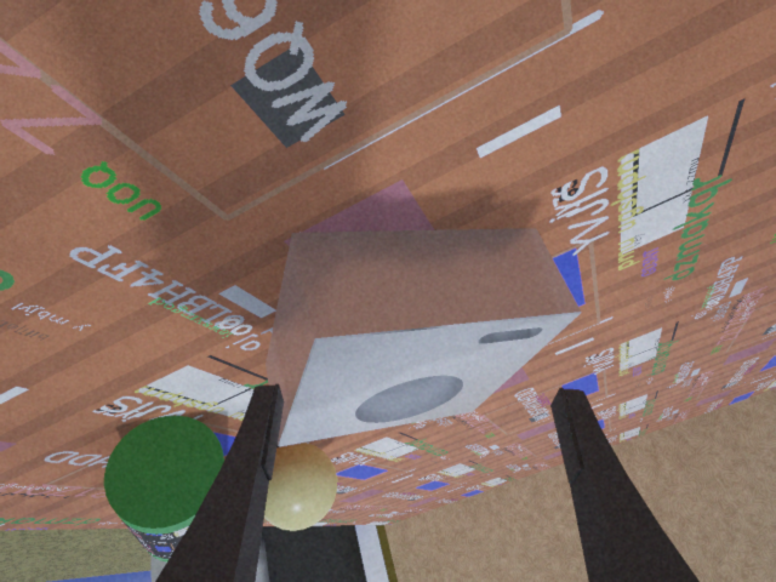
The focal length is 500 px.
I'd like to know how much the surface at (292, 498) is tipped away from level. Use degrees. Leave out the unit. 62
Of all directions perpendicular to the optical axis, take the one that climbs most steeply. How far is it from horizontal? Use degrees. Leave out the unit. 60
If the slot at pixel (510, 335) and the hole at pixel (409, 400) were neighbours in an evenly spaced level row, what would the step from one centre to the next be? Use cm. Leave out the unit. 5.7
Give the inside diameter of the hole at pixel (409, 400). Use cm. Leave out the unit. 4.9
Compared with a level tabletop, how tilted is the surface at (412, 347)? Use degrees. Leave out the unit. 0
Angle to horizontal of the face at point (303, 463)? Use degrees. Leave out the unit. 77
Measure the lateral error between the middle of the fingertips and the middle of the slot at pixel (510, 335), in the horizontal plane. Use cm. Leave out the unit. 5.8
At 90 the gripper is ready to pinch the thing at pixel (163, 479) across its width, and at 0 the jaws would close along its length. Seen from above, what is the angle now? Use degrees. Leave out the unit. 76
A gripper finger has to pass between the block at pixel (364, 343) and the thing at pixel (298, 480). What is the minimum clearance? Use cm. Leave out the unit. 10.8
